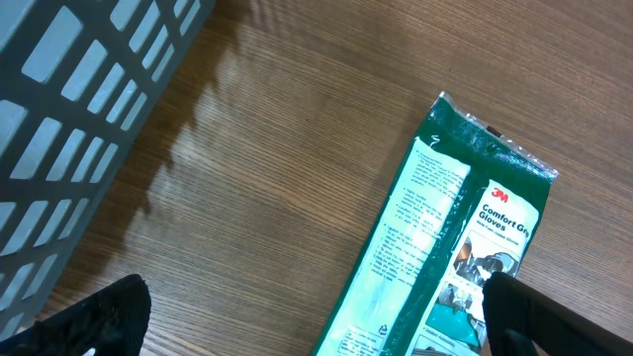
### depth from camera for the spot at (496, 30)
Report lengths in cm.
about 30.5 centimeters

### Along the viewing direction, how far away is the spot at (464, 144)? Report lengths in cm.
about 27.4 centimeters

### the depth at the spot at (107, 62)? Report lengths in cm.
about 14.5 centimeters

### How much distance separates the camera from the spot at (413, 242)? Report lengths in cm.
about 25.7 centimeters

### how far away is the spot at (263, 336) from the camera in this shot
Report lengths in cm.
about 24.8 centimeters

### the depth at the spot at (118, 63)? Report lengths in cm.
about 15.5 centimeters

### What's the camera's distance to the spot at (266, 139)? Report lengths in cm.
about 26.3 centimeters

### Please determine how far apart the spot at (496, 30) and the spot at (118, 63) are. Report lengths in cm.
about 32.0 centimeters

